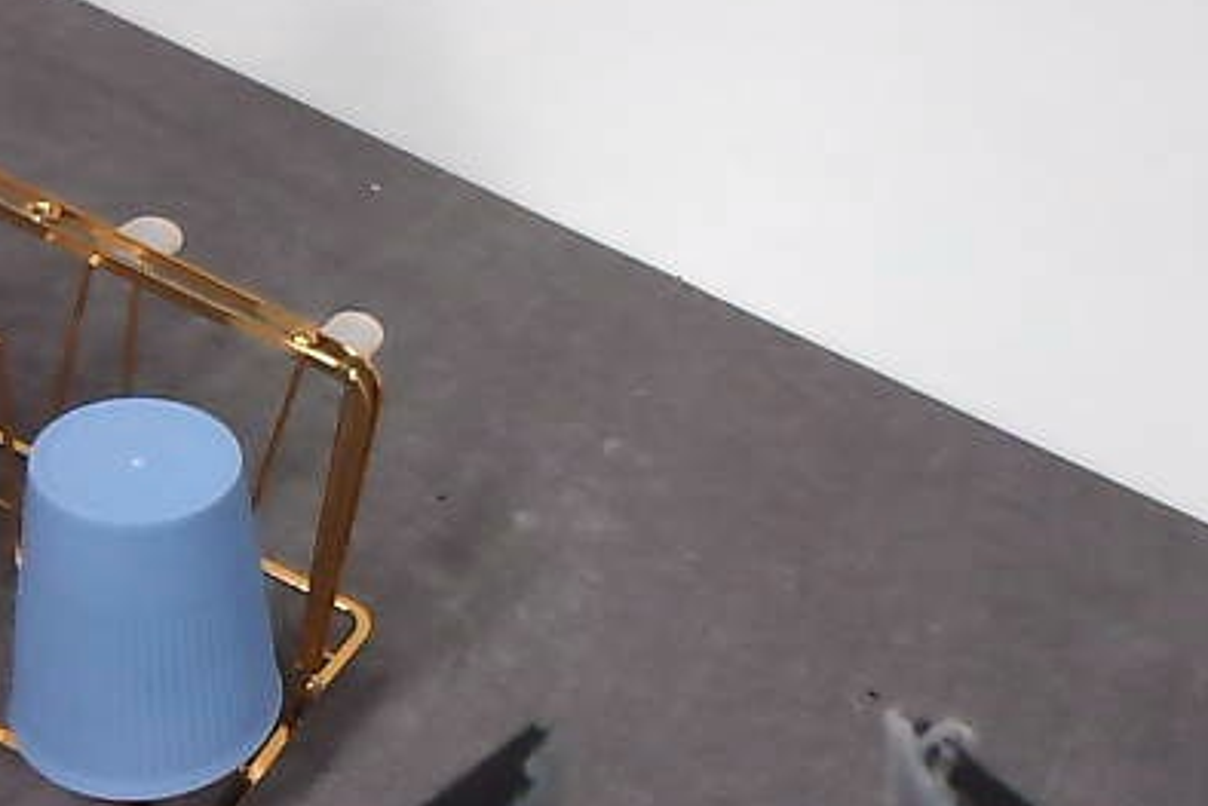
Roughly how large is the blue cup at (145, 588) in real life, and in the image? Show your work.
Real span ≈ 12.7 cm
Edge pixels: (145, 399), (145, 798)
Span in the image = 798 - 399 = 399 px
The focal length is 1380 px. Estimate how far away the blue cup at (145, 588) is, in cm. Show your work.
Distance = focal length × real span / span in the image = 1380 × 12.7 / 399 = 43.9 cm
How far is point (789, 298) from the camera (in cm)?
87.0
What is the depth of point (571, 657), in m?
0.60
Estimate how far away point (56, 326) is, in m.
0.64
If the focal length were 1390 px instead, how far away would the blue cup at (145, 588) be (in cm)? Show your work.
Distance = focal length × real span / span in the image = 1390 × 12.7 / 399 = 44.2 cm
